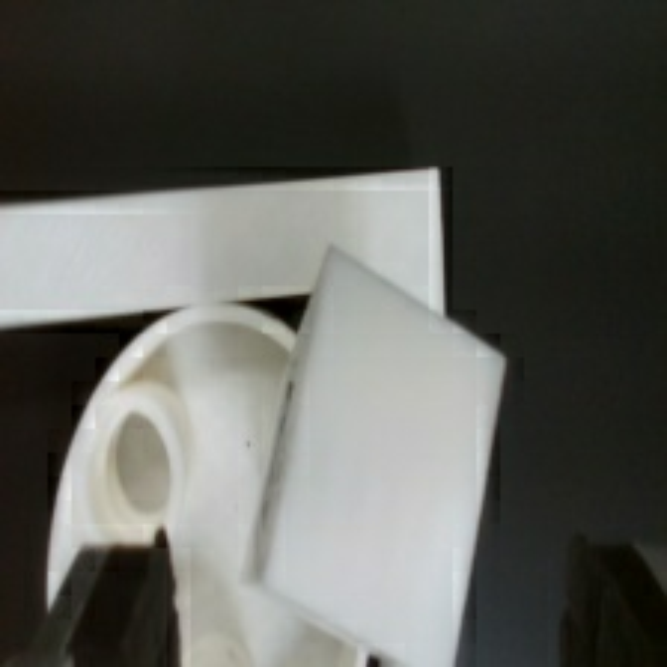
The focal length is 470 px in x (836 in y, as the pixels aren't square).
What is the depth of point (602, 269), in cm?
18.8
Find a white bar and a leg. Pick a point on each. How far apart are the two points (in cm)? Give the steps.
White bar: at (209, 239), depth ≈ 14.6 cm
Leg: at (373, 463), depth ≈ 8.0 cm
Offset across the image ≈ 5.4 cm
Depth offset = 14.6 - 8.0 = 6.6 cm
Distance = √(offset across the image² + depth offset²) = √(5.4² + 6.6²) = 8.5 cm
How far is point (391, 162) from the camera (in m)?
0.179
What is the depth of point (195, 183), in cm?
17.2
